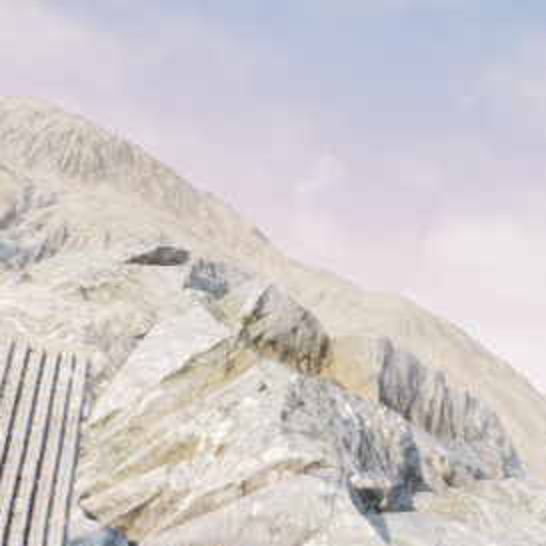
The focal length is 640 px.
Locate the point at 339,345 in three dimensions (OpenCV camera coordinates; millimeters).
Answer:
(3566, 3895, 33134)

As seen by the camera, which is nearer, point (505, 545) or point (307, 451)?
point (505, 545)

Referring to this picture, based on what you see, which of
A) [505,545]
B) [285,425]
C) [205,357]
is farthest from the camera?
[205,357]

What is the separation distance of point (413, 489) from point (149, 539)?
11.7 m

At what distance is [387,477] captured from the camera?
22.0m

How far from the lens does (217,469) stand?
1897 centimetres

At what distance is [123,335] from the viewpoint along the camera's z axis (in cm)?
3514

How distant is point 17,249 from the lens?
138ft

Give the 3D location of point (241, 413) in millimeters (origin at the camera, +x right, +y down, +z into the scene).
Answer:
(-999, 4804, 21481)

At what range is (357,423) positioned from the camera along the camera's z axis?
23708 mm

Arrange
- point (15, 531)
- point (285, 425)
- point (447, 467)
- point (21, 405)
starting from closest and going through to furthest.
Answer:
point (15, 531), point (21, 405), point (285, 425), point (447, 467)

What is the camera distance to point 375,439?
24174mm

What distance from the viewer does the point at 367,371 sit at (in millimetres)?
30858

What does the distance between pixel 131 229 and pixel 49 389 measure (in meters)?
74.9

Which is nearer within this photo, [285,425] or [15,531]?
[15,531]

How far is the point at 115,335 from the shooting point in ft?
115

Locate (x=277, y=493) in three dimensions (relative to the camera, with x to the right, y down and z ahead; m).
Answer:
(0.17, 6.08, 17.24)

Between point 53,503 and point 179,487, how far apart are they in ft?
42.9

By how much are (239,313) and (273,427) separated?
11603mm

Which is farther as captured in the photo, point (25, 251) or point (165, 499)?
point (25, 251)

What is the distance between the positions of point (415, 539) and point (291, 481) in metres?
3.84

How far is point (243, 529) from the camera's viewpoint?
54.8ft

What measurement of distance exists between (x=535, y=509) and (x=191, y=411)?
14.2 metres
